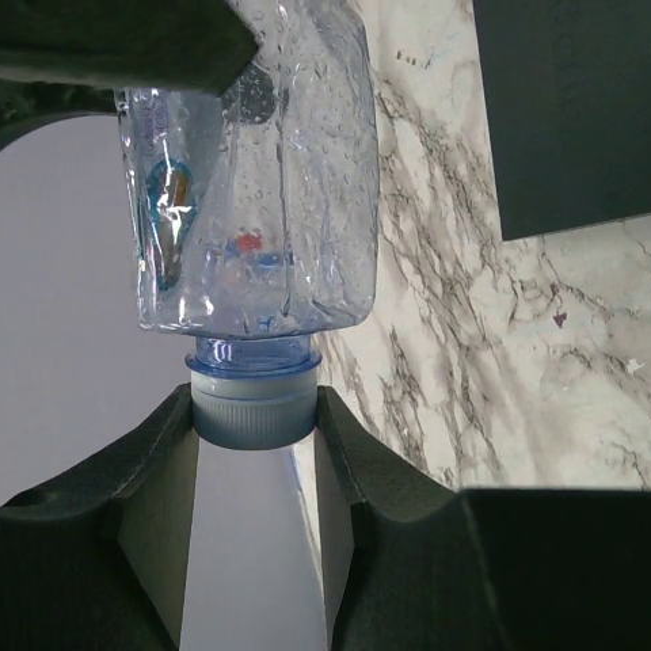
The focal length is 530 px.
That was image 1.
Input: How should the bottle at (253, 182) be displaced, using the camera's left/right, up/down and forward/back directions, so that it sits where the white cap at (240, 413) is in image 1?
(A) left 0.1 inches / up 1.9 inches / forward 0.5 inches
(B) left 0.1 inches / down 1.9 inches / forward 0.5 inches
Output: (B) left 0.1 inches / down 1.9 inches / forward 0.5 inches
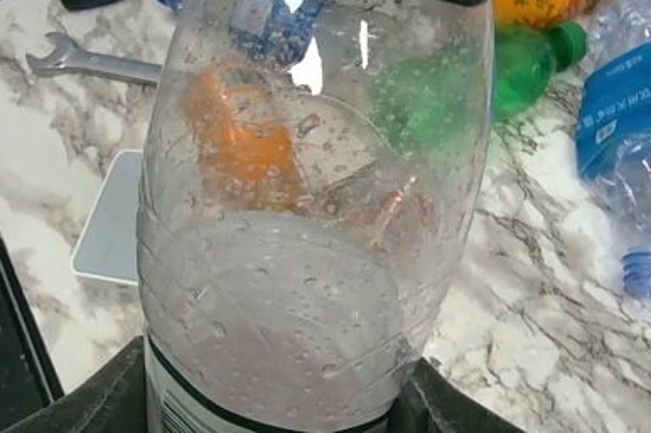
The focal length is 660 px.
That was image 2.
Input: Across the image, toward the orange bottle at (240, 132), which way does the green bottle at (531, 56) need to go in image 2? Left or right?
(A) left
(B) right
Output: (A) left
